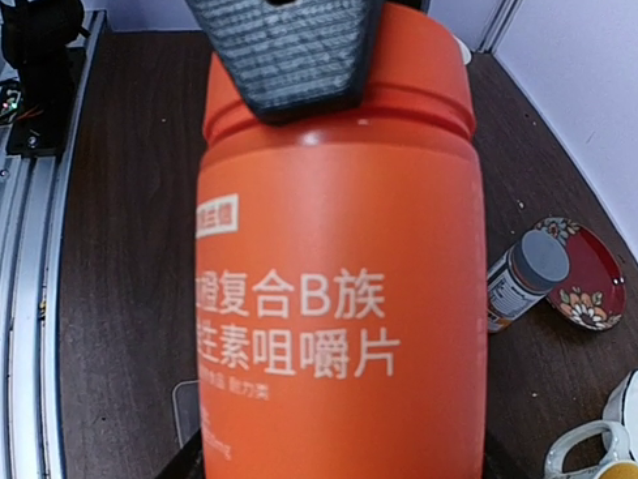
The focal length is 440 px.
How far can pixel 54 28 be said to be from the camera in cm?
35.0

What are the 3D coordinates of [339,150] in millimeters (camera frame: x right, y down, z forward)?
(3, -12, 57)

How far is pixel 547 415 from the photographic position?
1.209 feet

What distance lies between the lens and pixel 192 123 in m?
0.479

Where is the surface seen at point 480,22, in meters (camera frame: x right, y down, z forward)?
(0.322, -0.429, 0.768)

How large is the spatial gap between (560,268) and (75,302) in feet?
1.340

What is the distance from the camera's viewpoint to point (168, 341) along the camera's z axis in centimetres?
34.0

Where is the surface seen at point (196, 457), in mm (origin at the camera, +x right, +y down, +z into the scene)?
(-25, 44, 80)

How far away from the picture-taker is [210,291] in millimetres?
66

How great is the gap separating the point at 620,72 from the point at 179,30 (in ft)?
2.217

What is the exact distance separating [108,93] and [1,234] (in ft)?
0.734

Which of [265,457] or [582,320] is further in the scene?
[582,320]

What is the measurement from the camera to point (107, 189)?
405 mm

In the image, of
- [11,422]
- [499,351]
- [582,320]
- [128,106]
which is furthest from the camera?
[128,106]

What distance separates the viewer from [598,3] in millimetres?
541

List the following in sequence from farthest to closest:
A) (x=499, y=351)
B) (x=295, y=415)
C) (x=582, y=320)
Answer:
(x=582, y=320) > (x=499, y=351) > (x=295, y=415)

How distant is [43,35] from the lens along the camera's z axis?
346 millimetres

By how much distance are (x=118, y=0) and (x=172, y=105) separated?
0.259 m

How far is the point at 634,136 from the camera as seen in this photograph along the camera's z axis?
530mm

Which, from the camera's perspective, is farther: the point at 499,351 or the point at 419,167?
the point at 499,351

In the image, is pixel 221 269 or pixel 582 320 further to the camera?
pixel 582 320

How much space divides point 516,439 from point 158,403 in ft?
1.012

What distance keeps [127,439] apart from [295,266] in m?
0.308
